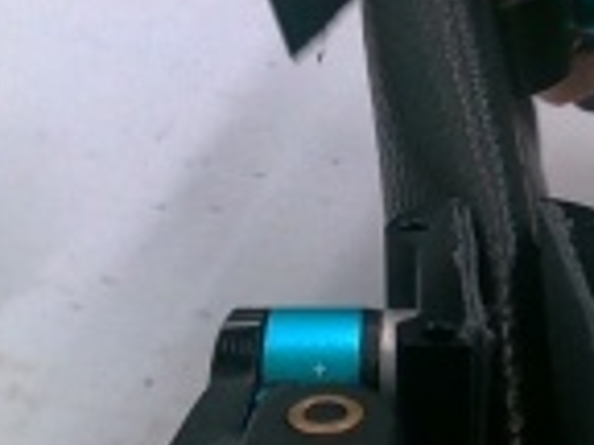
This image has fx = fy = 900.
What depth would a depth sensor at the camera report for pixel 389,364? No need to be exact.
About 0.09m.
From where this photo was taken, how far away is pixel 583,129? No need to be exact.
About 0.41m.
How far into the scene is pixel 476,381, counting from the camera? No need to be exact.
About 0.08m.
How far into the scene is pixel 10,175, counting from the camera? No need to be exact.
About 0.33m.
